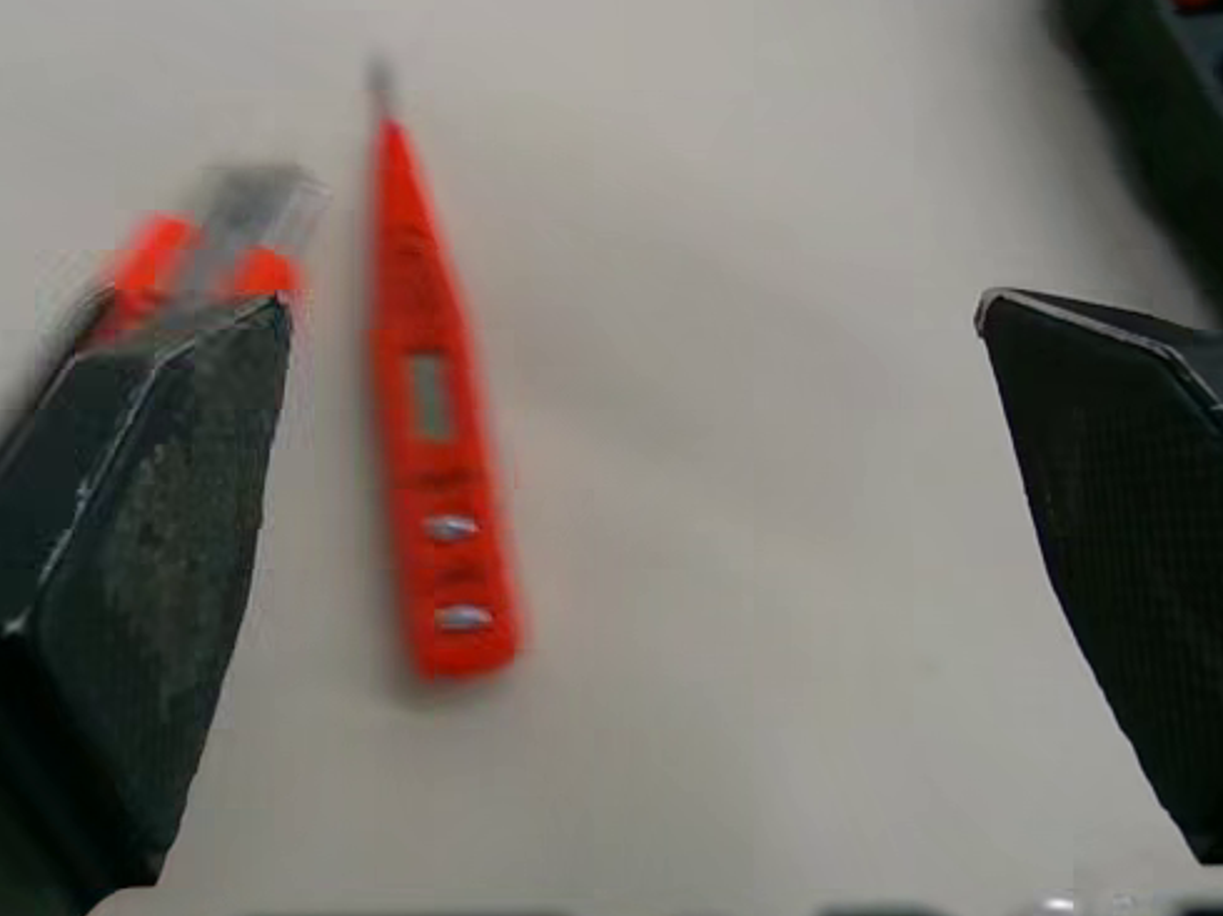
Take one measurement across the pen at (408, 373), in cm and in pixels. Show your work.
Physical size ~ 2.2 cm
Edges: (370, 379), (478, 364)
Size in the image = sqrt((478 - 370)**2 + (379 - 364)**2) = 109 px
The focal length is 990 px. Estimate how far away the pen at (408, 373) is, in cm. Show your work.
Distance from the camera = focal length * physical size / size in the image = 990 * 2.2 / 109 = 20.0 cm
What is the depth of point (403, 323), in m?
0.204
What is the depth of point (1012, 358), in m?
0.096
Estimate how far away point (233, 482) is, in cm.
8.1
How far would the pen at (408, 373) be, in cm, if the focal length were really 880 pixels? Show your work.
Distance from the camera = focal length * physical size / size in the image = 880 * 2.2 / 109 = 17.8 cm
